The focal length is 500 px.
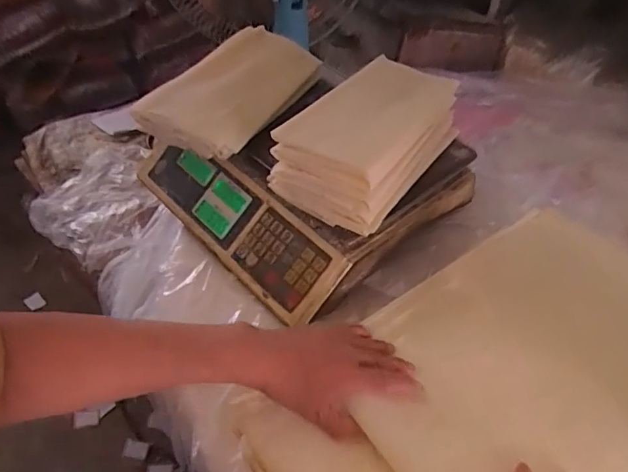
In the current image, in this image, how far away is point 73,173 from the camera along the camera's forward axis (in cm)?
84.7

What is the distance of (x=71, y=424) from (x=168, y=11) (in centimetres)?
127.5

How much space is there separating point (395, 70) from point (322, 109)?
0.154 m

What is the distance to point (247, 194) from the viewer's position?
604 mm

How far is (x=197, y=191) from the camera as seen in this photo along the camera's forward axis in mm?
628

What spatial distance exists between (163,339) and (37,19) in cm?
138.3

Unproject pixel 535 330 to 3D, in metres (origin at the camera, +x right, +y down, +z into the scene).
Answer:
(0.229, 0.098, 0.517)

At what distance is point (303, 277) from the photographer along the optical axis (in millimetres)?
543

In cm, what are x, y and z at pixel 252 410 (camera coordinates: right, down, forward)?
(-5.4, 15.4, 43.8)

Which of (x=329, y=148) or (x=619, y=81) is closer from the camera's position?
(x=329, y=148)

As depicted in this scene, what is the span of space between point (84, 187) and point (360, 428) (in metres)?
0.599

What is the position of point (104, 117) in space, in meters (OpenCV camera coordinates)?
(-0.412, -0.233, 0.974)

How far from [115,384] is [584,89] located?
0.911 metres

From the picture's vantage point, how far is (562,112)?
893mm

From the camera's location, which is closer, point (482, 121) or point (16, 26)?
point (482, 121)

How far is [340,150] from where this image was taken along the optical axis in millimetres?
467

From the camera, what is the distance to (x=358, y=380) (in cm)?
41.9

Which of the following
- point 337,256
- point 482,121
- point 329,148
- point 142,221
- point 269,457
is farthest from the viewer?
point 482,121

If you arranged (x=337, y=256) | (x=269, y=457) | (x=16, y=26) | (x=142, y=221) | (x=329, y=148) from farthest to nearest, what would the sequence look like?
1. (x=16, y=26)
2. (x=142, y=221)
3. (x=337, y=256)
4. (x=329, y=148)
5. (x=269, y=457)

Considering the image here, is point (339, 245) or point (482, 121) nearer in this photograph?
point (339, 245)

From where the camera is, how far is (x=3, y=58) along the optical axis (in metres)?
1.482

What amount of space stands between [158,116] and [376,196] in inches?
10.33

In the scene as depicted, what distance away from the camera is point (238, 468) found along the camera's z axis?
0.448 m
